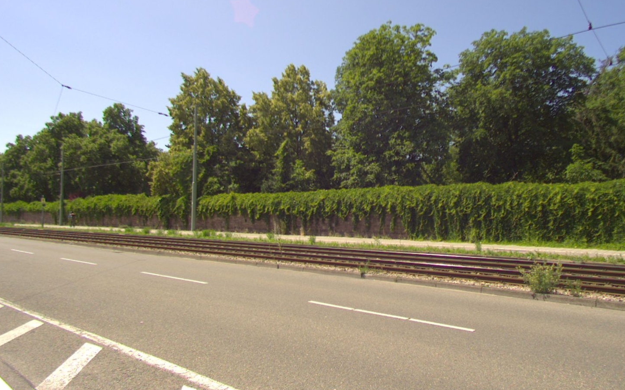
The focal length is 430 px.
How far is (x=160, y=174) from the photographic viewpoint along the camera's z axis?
135 ft

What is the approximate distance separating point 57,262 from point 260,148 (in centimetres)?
2605

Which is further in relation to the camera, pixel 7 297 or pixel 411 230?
pixel 411 230

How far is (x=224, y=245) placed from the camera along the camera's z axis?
72.8 feet

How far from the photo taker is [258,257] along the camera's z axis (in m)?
15.6

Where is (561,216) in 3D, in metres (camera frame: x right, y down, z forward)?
(10.85, 0.93, 18.11)

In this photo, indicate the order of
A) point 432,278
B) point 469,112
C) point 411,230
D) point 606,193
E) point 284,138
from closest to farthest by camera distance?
point 432,278 < point 606,193 < point 411,230 < point 469,112 < point 284,138

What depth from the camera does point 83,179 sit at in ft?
192

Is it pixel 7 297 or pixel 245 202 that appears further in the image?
pixel 245 202

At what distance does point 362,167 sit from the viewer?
27182 millimetres

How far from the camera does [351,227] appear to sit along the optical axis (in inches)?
1046

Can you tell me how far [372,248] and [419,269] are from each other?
20.5ft

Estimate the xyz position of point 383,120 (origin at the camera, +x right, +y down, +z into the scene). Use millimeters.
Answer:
(5290, -5429, 32131)

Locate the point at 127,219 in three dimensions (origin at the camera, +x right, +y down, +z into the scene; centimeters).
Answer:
(-1937, 248, 4707)

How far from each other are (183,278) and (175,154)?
32139mm

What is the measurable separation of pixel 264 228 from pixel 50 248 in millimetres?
13825

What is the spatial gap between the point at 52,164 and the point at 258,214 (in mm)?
50716

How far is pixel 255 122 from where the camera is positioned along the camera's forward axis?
4314 centimetres

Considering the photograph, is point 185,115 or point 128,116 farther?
point 128,116

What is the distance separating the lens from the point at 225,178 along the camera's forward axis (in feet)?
129

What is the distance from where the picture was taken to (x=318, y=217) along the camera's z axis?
2828cm

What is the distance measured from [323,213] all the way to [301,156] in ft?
51.5

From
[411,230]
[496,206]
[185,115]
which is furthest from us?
[185,115]
